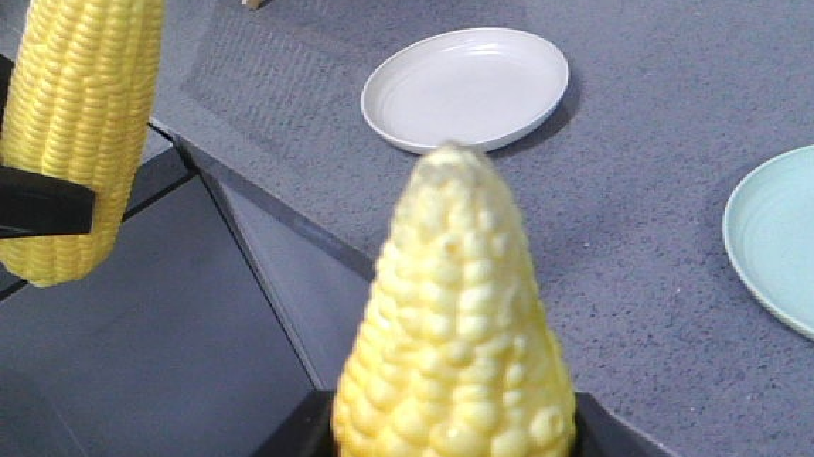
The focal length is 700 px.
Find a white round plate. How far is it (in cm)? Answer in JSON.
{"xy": [476, 88], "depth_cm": 71.2}
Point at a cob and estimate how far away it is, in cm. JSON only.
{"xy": [455, 403], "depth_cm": 8.9}
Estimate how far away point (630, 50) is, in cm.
72.5
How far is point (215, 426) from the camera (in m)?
0.946
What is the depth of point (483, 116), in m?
0.679
